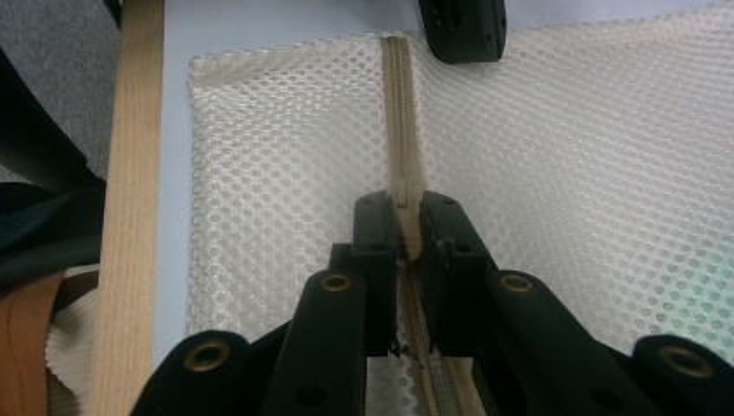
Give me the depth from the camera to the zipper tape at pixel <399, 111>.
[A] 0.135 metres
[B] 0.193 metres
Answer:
A
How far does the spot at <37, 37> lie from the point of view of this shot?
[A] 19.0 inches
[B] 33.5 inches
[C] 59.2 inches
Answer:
B
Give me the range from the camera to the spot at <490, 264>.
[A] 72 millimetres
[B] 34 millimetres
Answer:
A
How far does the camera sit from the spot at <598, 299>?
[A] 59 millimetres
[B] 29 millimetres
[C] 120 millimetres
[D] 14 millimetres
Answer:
C
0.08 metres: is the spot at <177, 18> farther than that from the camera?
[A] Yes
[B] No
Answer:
A
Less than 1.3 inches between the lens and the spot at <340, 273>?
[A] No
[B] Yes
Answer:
A
